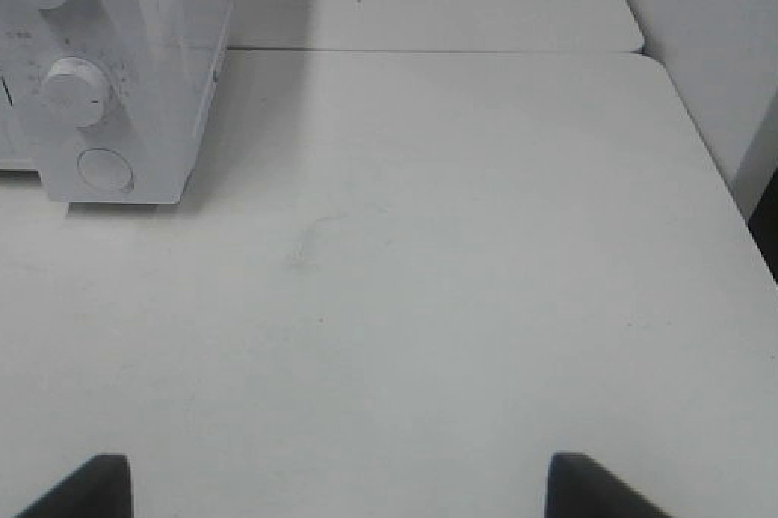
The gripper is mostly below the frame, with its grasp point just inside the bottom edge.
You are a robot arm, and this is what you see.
The sideways and vertical offset from the gripper's axis to the microwave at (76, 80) is 146 millimeters to the left and 39 millimeters up.
Compared with the fingertips, the round button at (103, 168) sits off to the side by 149 millimeters to the left.
The forward offset of the round button at (103, 168) from the gripper's fingertips along the gripper's axis is 408 millimeters.
The distance between the lens and the microwave is 441 millimeters.
